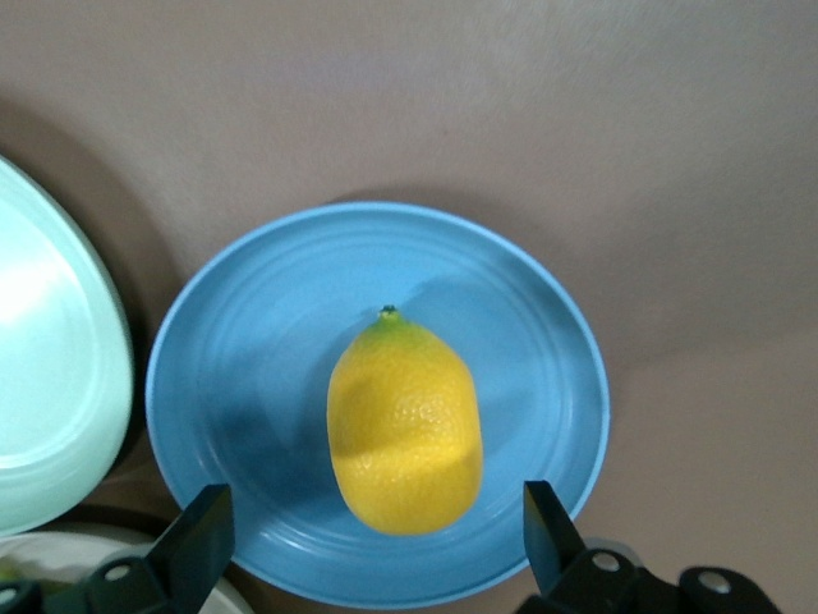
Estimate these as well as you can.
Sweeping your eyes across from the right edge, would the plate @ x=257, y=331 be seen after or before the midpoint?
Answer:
after
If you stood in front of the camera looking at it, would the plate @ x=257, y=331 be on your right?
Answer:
yes
